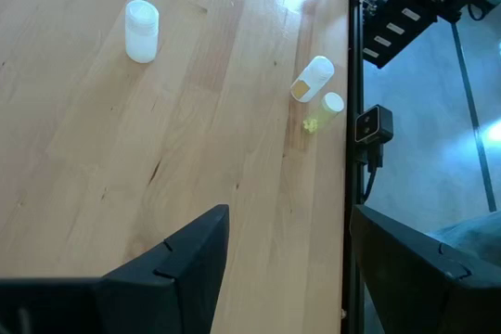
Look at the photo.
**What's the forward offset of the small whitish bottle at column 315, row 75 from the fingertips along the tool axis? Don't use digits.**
twelve inches

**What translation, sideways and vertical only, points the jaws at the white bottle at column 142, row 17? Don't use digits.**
five inches to the left, four inches up

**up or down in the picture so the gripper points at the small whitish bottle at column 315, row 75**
up

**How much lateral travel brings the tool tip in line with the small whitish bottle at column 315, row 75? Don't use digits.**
two inches to the right

